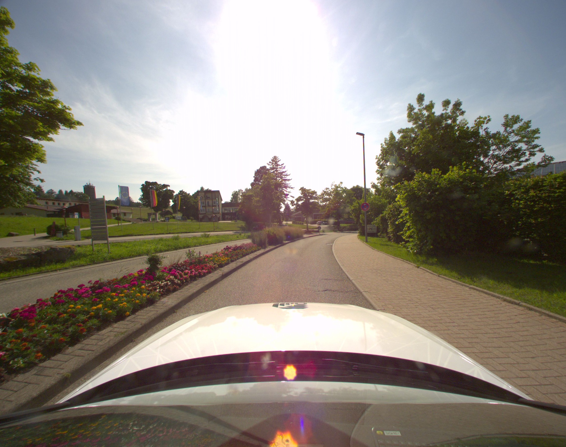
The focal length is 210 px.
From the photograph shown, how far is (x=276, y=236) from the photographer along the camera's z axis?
49.5 feet

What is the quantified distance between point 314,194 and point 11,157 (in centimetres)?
4064

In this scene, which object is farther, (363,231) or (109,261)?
(363,231)

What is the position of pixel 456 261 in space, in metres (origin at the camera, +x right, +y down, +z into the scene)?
(4.99, 1.14, 6.23)

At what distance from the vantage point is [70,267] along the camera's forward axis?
8.05 meters

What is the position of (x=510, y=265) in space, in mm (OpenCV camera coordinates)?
(5892, 1115, 5573)

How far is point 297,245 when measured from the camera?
15.9 metres

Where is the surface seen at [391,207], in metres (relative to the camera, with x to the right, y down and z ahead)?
(6.26, -0.86, 12.64)

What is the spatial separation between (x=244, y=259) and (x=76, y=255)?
7.78m

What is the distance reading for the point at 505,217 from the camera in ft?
22.3

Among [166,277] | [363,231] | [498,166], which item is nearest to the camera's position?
[166,277]

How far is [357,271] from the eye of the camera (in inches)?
254

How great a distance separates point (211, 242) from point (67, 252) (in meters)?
9.47

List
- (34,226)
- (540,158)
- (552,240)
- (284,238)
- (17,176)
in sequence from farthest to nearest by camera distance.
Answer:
(34,226)
(284,238)
(540,158)
(17,176)
(552,240)

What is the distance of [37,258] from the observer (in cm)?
748

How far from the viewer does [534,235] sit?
5.93 metres

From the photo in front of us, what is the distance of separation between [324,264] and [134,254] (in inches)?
379

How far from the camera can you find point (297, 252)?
1135 centimetres

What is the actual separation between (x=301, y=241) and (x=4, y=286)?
16.5 meters

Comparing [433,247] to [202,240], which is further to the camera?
[202,240]

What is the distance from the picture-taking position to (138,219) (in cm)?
7815

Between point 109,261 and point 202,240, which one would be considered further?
point 202,240

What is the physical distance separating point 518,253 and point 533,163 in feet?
21.1
